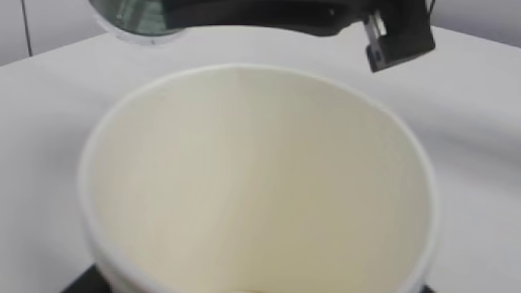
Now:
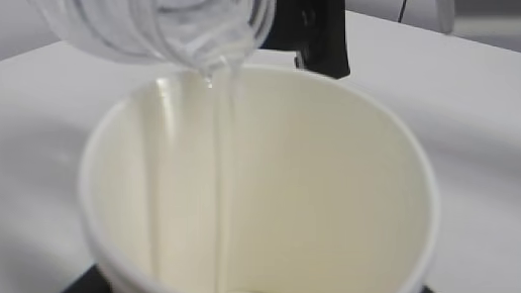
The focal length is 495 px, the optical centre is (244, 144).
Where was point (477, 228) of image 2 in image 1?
[507, 224]
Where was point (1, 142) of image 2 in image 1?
[46, 130]
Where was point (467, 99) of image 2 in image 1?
[496, 101]
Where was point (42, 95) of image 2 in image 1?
[83, 87]
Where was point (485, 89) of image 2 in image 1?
[513, 91]
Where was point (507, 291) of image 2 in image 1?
out of view
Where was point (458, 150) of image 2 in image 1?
[488, 149]
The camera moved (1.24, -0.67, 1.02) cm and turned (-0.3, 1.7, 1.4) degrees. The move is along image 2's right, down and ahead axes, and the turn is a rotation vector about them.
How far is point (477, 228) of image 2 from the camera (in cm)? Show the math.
In image 1: (507, 224)
Lens distortion: small
With the camera's turn undone = (507, 224) rotated by (0.3, -1.7, -1.4) degrees = (490, 214)
Shift in y = 214 - 228 = -14 px
Pixels from centre = 214 - 144 = 70 px
Depth = (focal length · move down - pixels from centre · move ahead) / shift = (495 · (-0.67) - 70 · 1.02) / (-14) = (-331.65 - 71.4) / (-14) = -403.05 / (-14) = 28.8 cm
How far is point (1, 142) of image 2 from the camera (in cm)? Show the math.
In image 1: (46, 130)
Lens distortion: small
With the camera's turn undone = (46, 130) rotated by (0.3, -1.7, -1.4) degrees = (28, 132)
Shift in x = 28 - 1 = 27 px
Pixels from centre = 28 - 244 = -216 px
Depth = (focal length · move right - pixels from centre · move ahead) / shift = (495 · 1.24 - (-216) · 1.02) / 27 = (613.8 - (-220.32)) / 27 = 834.12 / 27 = 30.9 cm
